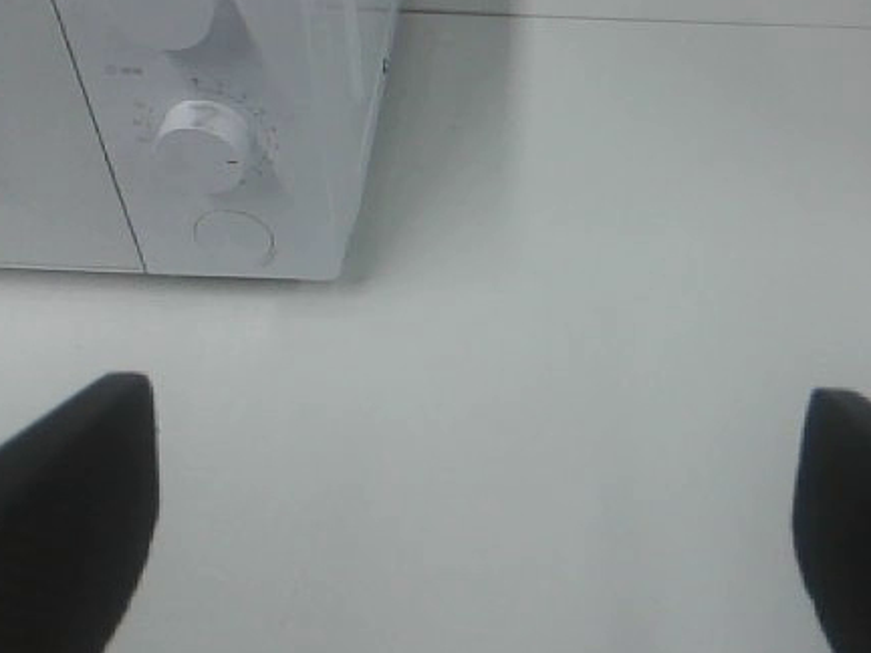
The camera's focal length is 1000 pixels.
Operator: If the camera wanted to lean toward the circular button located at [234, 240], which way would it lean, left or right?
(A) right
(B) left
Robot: (B)
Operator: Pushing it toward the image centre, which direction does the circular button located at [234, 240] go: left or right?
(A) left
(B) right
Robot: (B)
